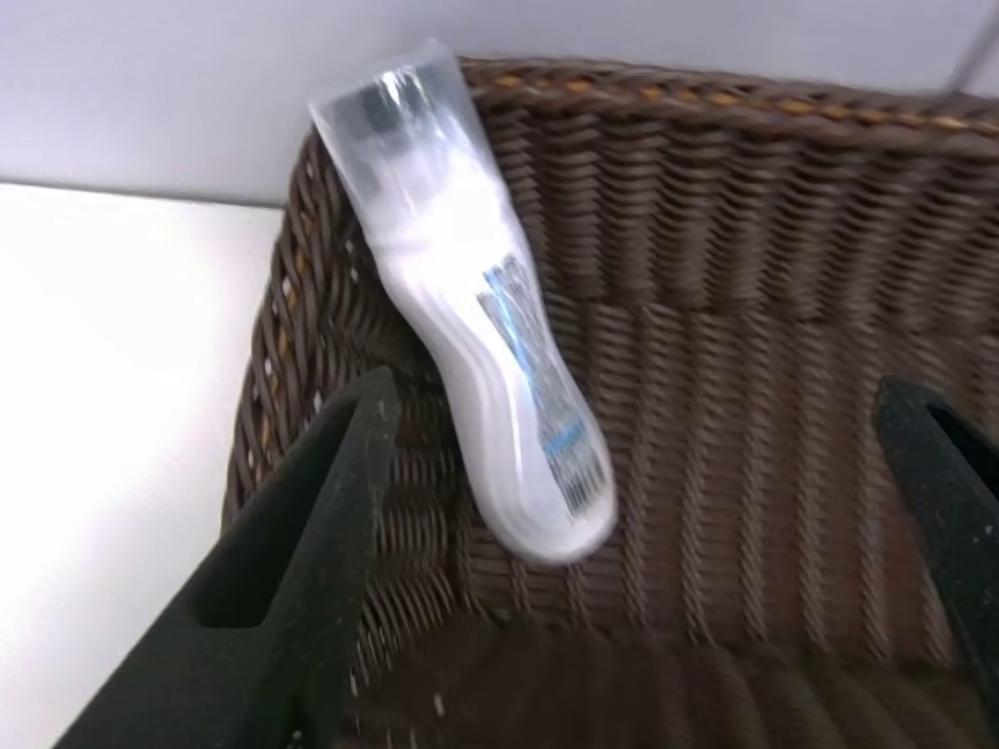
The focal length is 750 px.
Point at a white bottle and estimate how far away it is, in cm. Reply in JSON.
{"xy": [394, 119], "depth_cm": 18.6}
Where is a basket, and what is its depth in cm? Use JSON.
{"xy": [806, 239], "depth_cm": 25.3}
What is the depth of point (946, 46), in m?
0.19
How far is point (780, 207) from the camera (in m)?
0.24
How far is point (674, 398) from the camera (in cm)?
29.0
